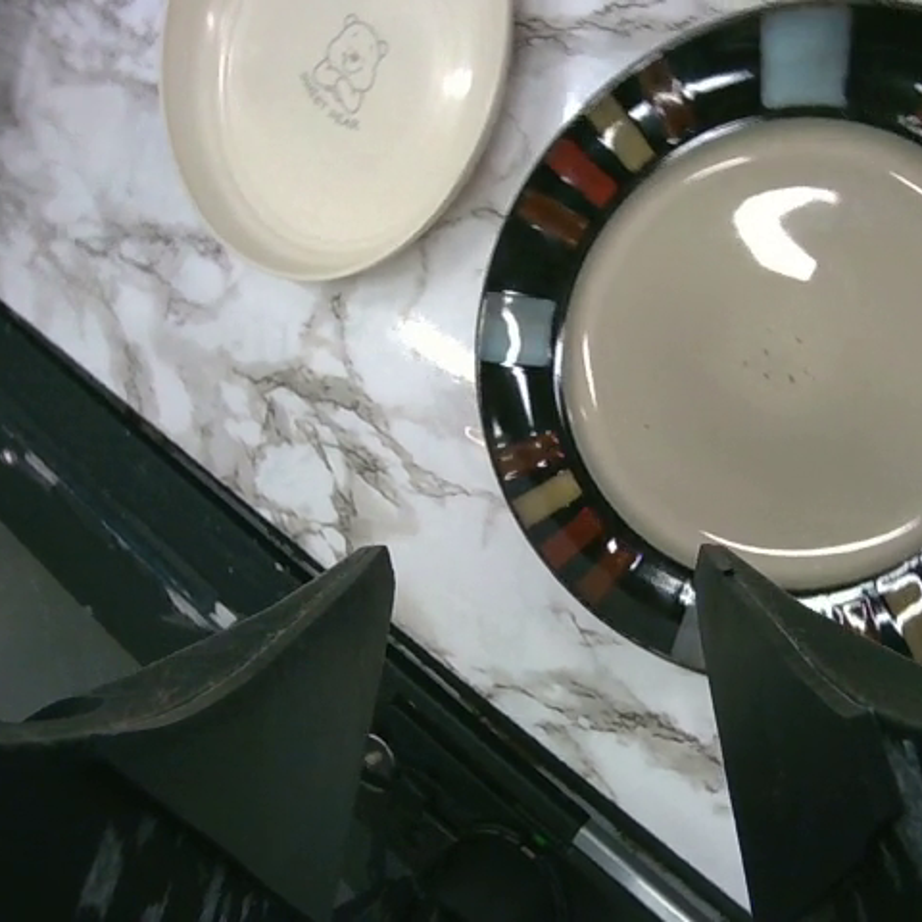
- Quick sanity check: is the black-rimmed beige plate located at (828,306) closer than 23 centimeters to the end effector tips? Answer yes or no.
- Yes.
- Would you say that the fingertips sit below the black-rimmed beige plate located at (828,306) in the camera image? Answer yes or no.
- Yes.
